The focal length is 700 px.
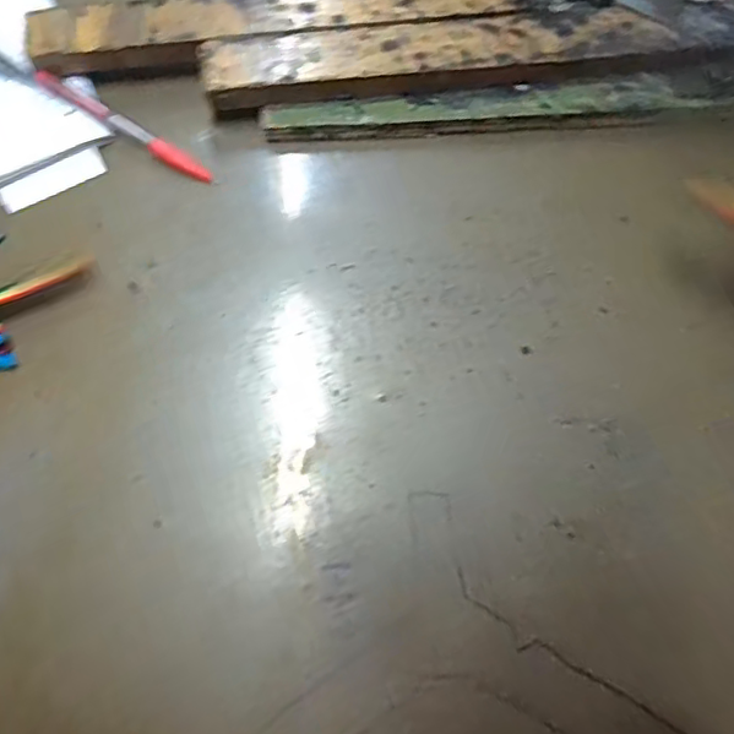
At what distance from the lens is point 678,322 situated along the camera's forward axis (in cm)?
42.4

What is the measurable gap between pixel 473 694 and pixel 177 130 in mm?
349

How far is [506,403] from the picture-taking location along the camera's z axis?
0.41m

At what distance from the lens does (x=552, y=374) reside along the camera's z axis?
0.41 metres

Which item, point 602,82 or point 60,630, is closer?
point 60,630

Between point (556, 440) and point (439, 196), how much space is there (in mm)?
152

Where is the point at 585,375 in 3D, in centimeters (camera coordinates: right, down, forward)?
(12.0, -0.1, 41.6)

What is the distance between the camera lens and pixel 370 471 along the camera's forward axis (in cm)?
39.8

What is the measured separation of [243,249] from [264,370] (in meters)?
0.07

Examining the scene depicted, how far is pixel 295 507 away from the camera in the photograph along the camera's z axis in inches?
15.53

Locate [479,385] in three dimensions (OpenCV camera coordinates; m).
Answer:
(0.061, 0.005, 0.408)

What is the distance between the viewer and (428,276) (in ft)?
1.36

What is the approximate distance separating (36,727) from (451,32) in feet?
1.42

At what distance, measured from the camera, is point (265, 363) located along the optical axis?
1.334 ft

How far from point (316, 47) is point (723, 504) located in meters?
0.34

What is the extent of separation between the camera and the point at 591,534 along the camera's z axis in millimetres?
396

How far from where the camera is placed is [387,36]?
1.324ft

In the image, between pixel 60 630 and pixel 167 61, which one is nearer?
pixel 60 630

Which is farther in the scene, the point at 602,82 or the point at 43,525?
the point at 602,82

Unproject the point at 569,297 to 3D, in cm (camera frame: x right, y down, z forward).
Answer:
(11.7, -4.6, 42.3)

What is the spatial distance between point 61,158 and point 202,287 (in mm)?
128
